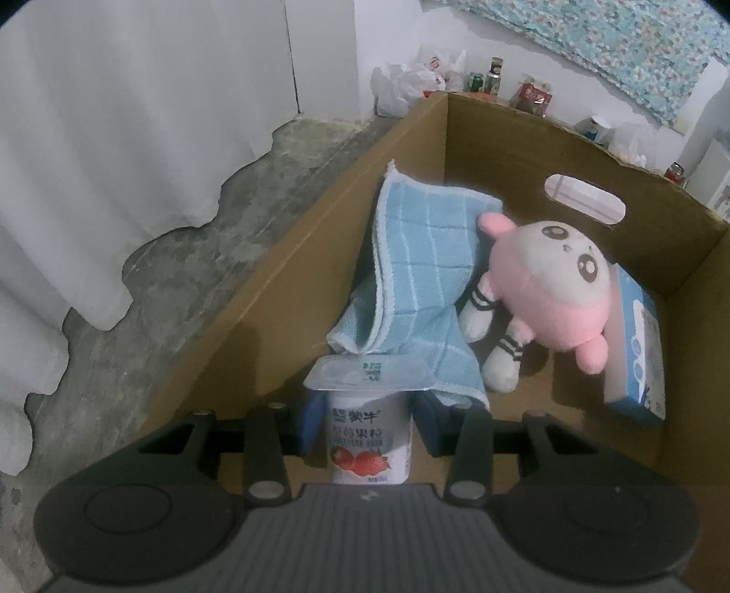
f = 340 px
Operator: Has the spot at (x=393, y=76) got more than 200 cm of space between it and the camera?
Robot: No.
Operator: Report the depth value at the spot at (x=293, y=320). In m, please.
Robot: 0.162 m.
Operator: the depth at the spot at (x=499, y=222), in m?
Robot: 0.231 m.
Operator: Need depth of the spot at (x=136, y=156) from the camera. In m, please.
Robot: 0.624 m.
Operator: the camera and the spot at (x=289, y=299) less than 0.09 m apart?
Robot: No.
